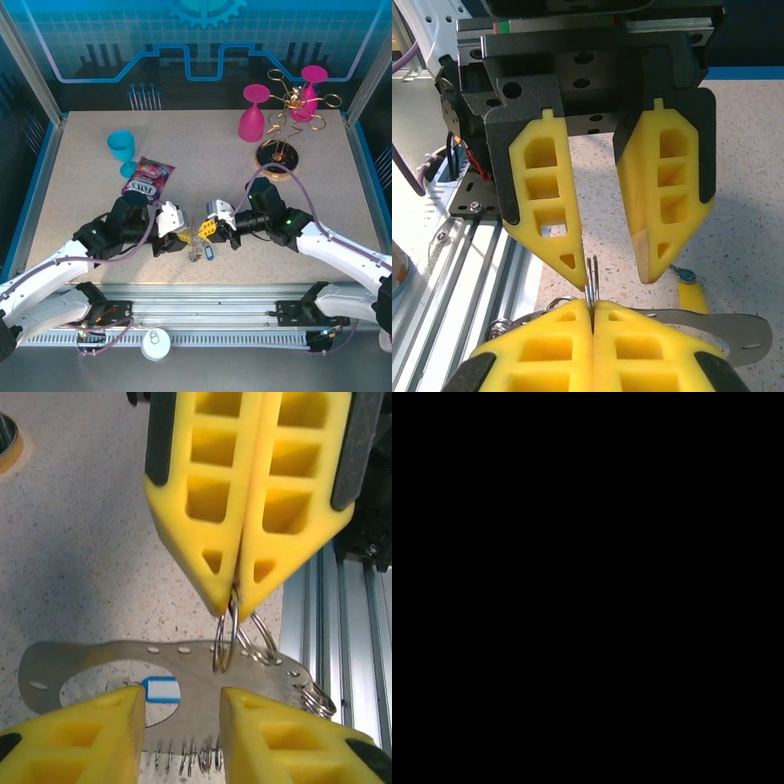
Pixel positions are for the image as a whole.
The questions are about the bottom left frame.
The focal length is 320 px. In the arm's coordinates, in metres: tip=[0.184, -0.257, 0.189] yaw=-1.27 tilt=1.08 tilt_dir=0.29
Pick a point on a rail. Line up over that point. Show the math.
Rail: pixel (373, 637)
Spot straight below the gripper: (175, 767)
Offset right in the picture ≈ 0.188 m
Offset up in the picture ≈ 0.112 m
Picture right, in the arm's axes = (cos(yaw), sin(yaw)) = (cos(-1.27), sin(-1.27)) = (0.296, -0.955)
Picture up, in the arm's axes = (-sin(yaw), cos(yaw)) = (0.955, 0.296)
Move = offset right × picture right + offset up × picture up = 0.188 × (0.296, -0.955) + 0.112 × (0.955, 0.296) = (0.163, -0.146) m
Target = tip + move = (0.184, -0.257) + (0.163, -0.146) = (0.347, -0.403) m
Length of the move = √(0.163² + (-0.146)²) = 0.219 m
Lined up to begin with (within 0.02 m)? 0.219 ≥ 0.02, so no
